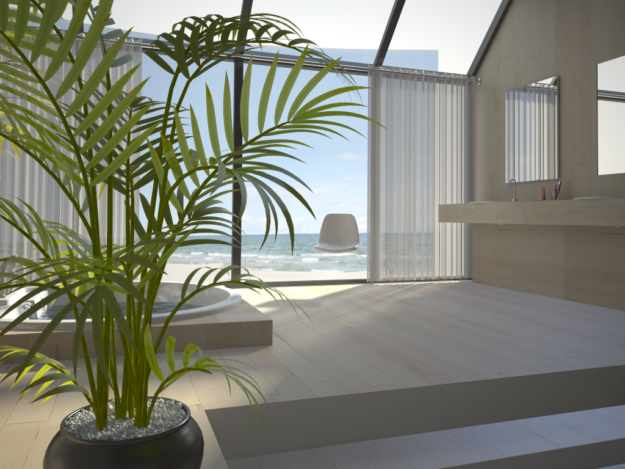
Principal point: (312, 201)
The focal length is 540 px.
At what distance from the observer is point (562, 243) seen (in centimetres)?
432

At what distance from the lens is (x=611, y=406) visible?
2.34 m

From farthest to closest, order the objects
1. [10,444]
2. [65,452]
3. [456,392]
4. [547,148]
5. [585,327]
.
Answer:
[547,148], [585,327], [456,392], [10,444], [65,452]

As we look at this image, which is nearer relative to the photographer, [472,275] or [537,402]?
[537,402]

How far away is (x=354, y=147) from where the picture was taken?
51.2ft

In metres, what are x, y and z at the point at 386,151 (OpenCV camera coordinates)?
(0.71, -0.48, 5.21)

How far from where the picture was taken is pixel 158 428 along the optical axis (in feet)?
3.37

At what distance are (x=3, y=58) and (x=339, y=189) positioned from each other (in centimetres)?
1182

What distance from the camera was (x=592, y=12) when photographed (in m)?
4.24

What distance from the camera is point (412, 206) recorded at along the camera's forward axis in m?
5.32

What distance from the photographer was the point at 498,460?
1.82 meters

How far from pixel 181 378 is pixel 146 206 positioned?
3.58 ft

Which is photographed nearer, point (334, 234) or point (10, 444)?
point (10, 444)

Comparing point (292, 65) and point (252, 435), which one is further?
point (292, 65)

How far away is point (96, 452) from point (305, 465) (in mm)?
973

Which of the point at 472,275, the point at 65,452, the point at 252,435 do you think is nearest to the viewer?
the point at 65,452

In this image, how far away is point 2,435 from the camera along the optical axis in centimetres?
156

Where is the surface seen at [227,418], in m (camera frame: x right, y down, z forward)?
(-0.28, 0.72, 1.79)

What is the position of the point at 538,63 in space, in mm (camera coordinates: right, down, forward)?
(2007, -1226, 4794)

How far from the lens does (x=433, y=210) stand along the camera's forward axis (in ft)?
17.6

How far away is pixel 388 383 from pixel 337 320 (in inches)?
49.4

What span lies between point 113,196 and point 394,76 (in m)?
2.85

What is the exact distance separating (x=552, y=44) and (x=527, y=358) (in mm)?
3190
